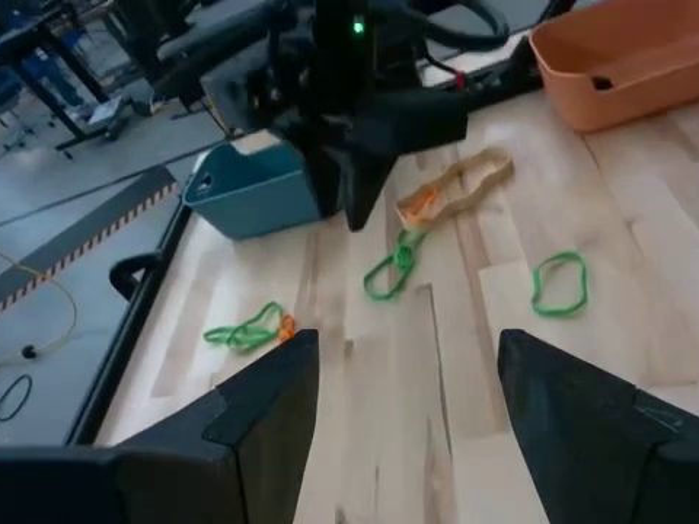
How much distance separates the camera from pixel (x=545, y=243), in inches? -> 16.5 inches
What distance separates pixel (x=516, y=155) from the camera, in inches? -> 20.4 inches
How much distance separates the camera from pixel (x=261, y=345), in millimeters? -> 479 millimeters
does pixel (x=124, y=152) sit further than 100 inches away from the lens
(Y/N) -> Y
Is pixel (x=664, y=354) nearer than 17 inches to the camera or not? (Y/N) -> Y
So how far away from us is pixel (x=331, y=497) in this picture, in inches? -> 13.4 inches
